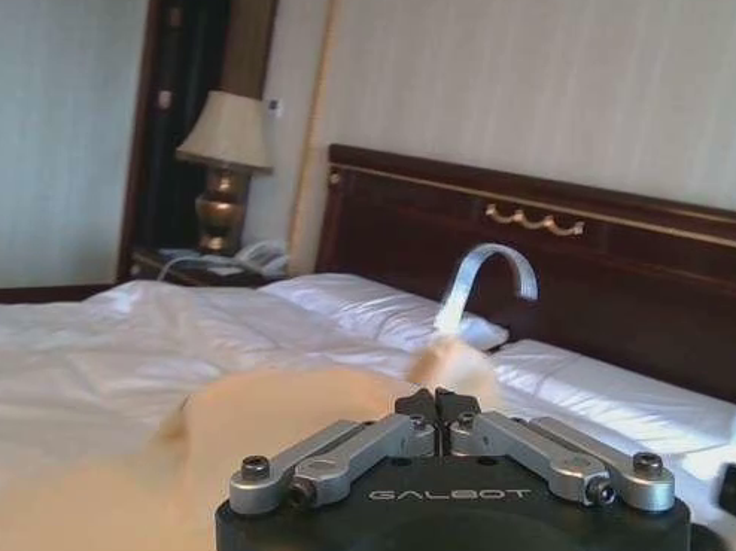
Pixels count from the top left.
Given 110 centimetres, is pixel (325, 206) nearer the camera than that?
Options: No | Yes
No
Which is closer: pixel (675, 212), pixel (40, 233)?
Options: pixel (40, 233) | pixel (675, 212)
pixel (675, 212)
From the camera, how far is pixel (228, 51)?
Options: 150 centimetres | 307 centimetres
307 centimetres
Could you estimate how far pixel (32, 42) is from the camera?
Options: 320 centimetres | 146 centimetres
320 centimetres
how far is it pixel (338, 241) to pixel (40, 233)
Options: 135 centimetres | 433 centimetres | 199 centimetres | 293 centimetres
199 centimetres
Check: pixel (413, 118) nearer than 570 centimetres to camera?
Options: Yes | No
Yes
